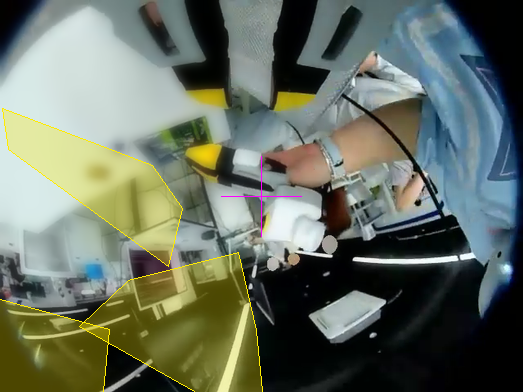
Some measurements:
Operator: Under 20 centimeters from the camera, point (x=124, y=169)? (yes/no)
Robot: no
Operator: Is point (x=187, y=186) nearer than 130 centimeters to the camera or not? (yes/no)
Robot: no
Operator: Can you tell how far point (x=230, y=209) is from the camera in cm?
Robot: around 168.8 centimeters
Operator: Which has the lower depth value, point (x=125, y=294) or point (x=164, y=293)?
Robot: point (x=164, y=293)
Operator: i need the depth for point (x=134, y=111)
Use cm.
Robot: around 22.0 centimeters
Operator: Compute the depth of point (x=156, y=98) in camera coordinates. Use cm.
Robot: around 22.0 centimeters
